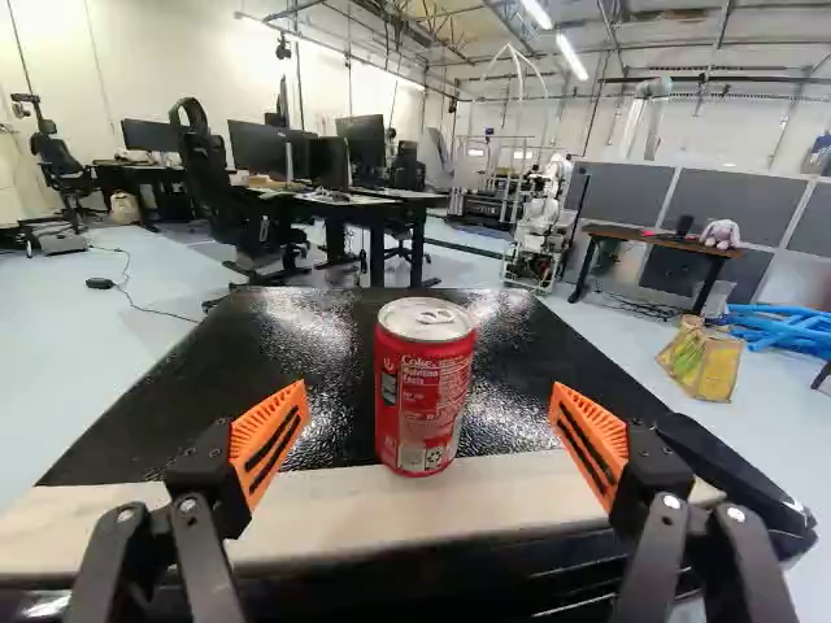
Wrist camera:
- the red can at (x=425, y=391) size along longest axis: 4 in
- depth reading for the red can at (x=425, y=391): 7 in
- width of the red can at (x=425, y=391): 2 in
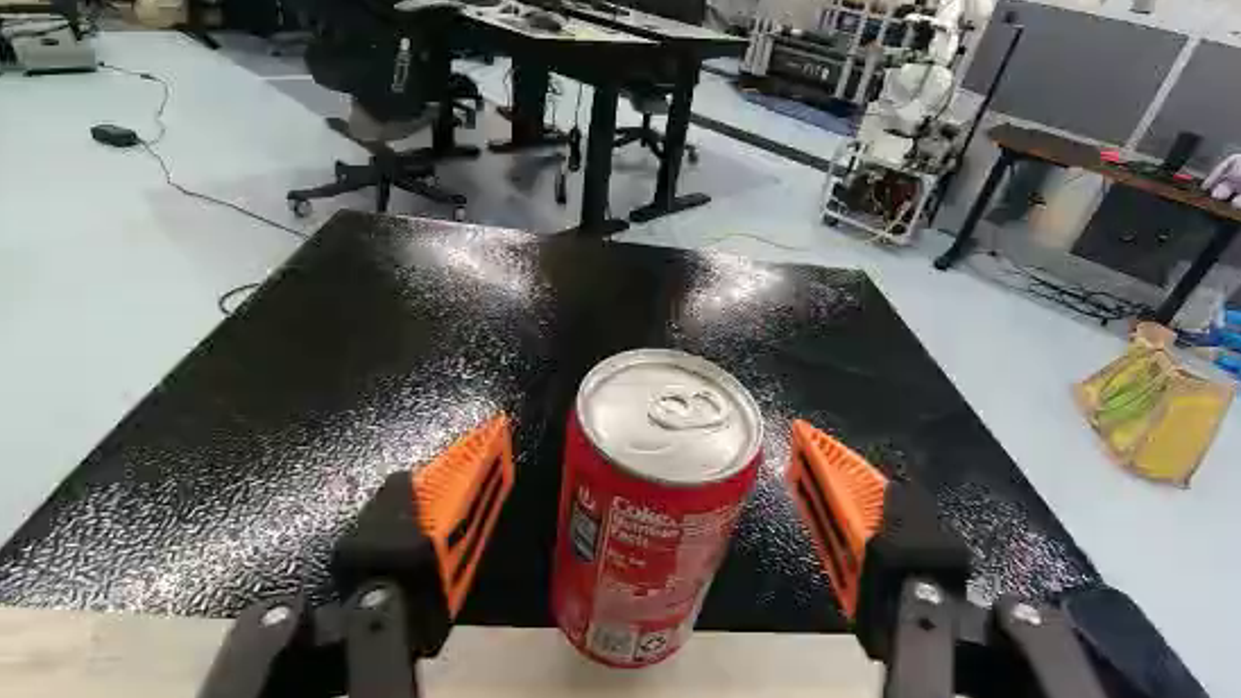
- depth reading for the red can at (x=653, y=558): 6 in
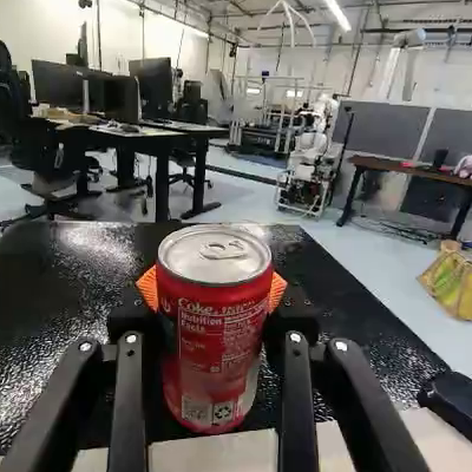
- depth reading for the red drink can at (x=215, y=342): 5 in
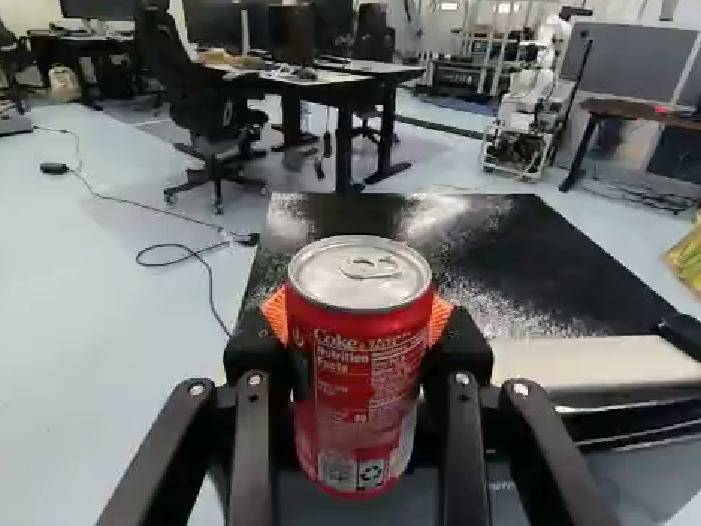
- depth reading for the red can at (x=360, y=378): 5 in
